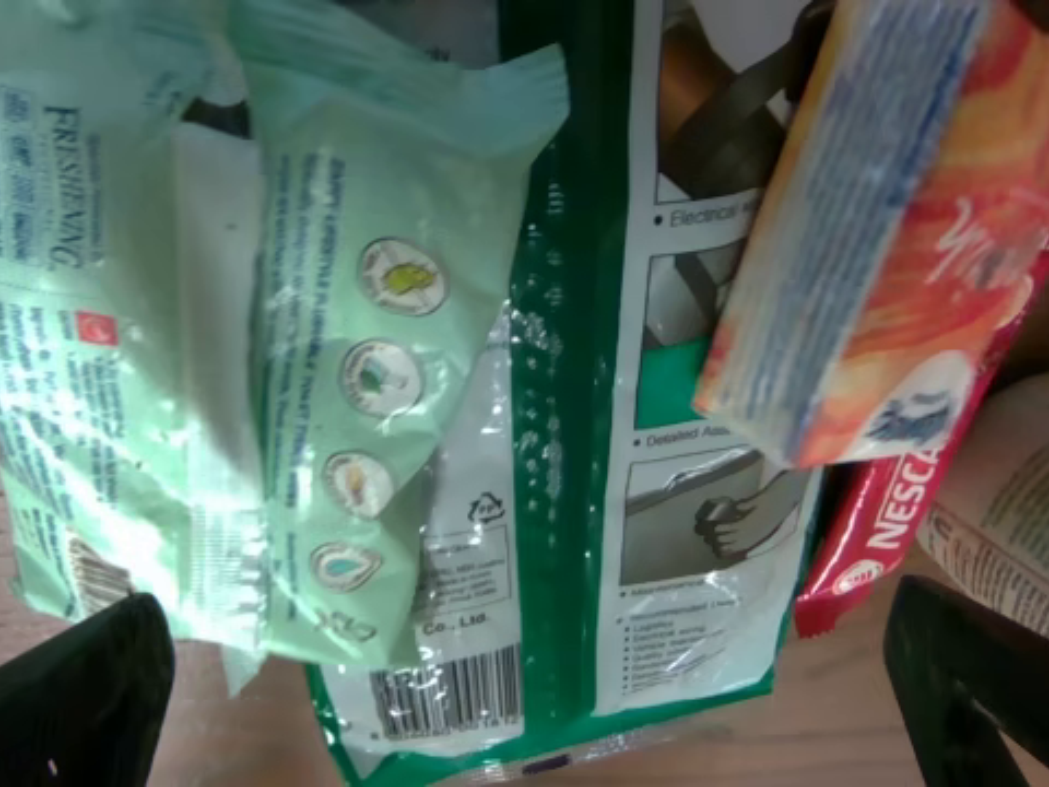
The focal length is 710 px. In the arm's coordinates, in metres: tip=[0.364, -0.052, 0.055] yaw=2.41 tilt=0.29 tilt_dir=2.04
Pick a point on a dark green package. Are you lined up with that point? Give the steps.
Dark green package: pixel (615, 534)
Where the gripper would land: (444, 440)
Gap right in the picture ≈ 0.038 m
Gap up in the picture ≈ -0.032 m
Picture right, in the arm's axes = (cos(yaw), sin(yaw)) = (cos(2.41), sin(2.41)) = (-0.744, 0.668)
Picture up, in the arm's axes = (-sin(yaw), cos(yaw)) = (-0.668, -0.744)
Move = gap right × picture right + gap up × picture up = 0.038 × (-0.744, 0.668) + (-0.032) × (-0.668, -0.744) = (-0.007, 0.049) m
Target = tip + move = (0.364, -0.052) + (-0.007, 0.049) = (0.357, -0.003) m
Length of the move = √((-0.007)² + 0.049²) = 0.049 m
Lined up (within 0.02 m)? 0.049 ≥ 0.02, so no
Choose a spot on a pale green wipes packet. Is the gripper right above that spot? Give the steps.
Pale green wipes packet: pixel (99, 243)
Where the gripper would land: (444, 440)
Gap right in the picture ≈ -0.045 m
Gap up in the picture ≈ 0.048 m
Picture right, in the arm's axes = (cos(yaw), sin(yaw)) = (cos(2.41), sin(2.41)) = (-0.744, 0.668)
Picture up, in the arm's axes = (-sin(yaw), cos(yaw)) = (-0.668, -0.744)
Move = gap right × picture right + gap up × picture up = -0.045 × (-0.744, 0.668) + 0.048 × (-0.668, -0.744) = (0.001, -0.066) m
Target = tip + move = (0.364, -0.052) + (0.001, -0.066) = (0.365, -0.118) m
Length of the move = √(0.001² + (-0.066)²) = 0.066 m
Lined up (within 0.02 m)? 0.066 ≥ 0.02, so no
